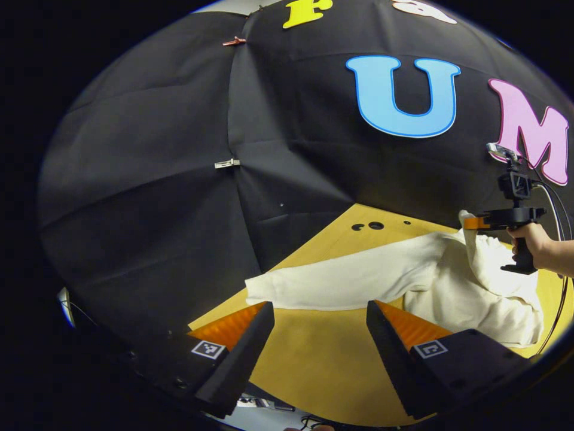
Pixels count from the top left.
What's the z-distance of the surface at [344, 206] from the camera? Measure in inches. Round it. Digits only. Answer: 30
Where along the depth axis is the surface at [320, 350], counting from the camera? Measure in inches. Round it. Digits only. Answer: 10
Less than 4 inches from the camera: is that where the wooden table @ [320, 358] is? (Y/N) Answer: N
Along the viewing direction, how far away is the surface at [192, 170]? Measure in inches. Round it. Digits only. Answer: 25
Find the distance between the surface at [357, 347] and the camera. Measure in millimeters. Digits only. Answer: 237
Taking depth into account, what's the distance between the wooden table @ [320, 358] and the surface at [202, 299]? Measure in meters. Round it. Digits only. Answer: 0.68
